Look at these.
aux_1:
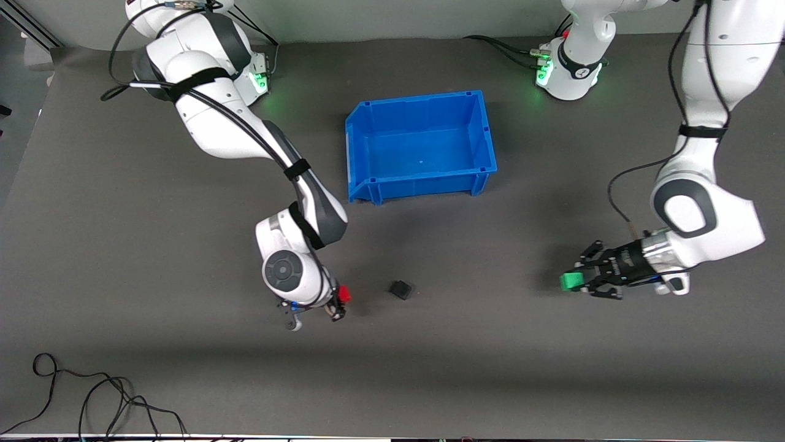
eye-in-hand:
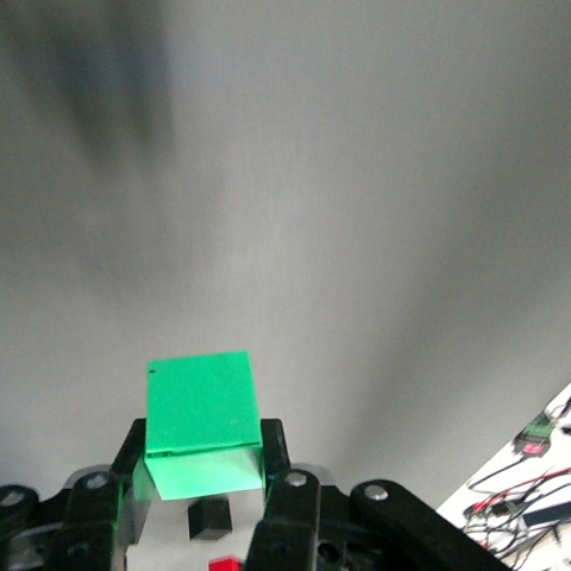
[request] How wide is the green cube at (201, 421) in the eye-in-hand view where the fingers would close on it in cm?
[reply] 3.3 cm.
